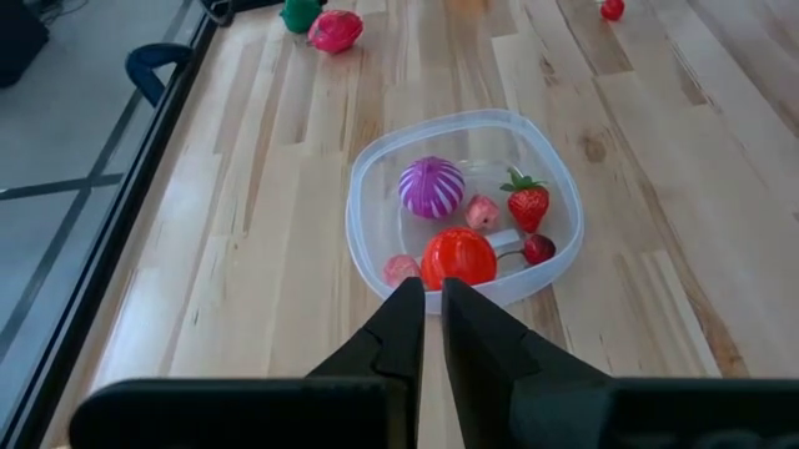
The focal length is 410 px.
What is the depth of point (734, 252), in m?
0.294
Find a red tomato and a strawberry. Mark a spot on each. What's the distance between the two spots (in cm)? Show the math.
Red tomato: at (458, 257), depth ≈ 29.1 cm
Strawberry: at (528, 200), depth ≈ 32.1 cm
Gap across the image ≈ 7.4 cm
Depth gap = 32.1 - 29.1 = 3.0 cm
Total distance = √(gap across the image² + depth gap²) = √(7.4² + 3.0²) = 8.0 cm
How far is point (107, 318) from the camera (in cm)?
36.6
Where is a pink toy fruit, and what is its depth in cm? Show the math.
Position in the image: (481, 210)
Opposite edges: (466, 212), (498, 212)
Span in pixels = 498 - 466 = 32 px
Real span ≈ 2.6 cm
Depth = focal length × real span / span in pixels = 410 × 2.6 / 32 = 33.3 cm
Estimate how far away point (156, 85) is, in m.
0.577
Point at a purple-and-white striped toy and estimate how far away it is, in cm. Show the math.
Position in the image: (431, 180)
Opposite edges: (410, 209), (454, 165)
Span in pixels = √((454 - 410)² + (209 - 165)²) = 62 px
Real span ≈ 5.3 cm
Depth = focal length × real span / span in pixels = 410 × 5.3 / 62 = 35.0 cm
